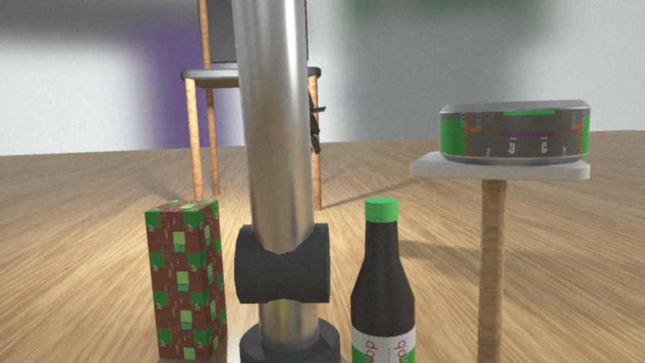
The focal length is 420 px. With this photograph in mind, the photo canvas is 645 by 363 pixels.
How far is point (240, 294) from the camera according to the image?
47.5 centimetres

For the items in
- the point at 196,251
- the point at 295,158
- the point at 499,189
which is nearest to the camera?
the point at 499,189

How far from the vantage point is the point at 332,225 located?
118.1cm

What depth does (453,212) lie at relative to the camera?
1293 mm

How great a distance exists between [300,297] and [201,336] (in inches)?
6.23

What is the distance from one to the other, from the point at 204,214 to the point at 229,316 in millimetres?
211

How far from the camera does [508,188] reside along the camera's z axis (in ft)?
5.417

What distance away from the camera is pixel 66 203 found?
1653mm

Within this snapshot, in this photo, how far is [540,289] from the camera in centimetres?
72.0

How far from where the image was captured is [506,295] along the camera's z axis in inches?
27.55

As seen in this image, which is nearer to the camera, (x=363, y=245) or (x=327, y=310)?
(x=327, y=310)

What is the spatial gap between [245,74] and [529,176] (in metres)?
0.296

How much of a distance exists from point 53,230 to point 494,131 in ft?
4.460

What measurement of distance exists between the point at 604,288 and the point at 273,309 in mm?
587

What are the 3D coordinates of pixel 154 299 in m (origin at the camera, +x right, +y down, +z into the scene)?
(-0.216, 0.152, 0.537)

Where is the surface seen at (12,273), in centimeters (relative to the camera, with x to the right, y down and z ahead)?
(-65.8, 19.5, 88.7)

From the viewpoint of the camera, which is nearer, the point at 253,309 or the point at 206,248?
the point at 206,248

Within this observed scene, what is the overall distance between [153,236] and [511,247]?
30.24 inches

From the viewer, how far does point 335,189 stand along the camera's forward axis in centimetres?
176.8

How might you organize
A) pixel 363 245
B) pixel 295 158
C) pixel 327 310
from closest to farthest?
pixel 295 158 → pixel 327 310 → pixel 363 245

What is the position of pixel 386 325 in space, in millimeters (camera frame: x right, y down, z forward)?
(55, 125, 363)

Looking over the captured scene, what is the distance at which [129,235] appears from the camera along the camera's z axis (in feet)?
3.769
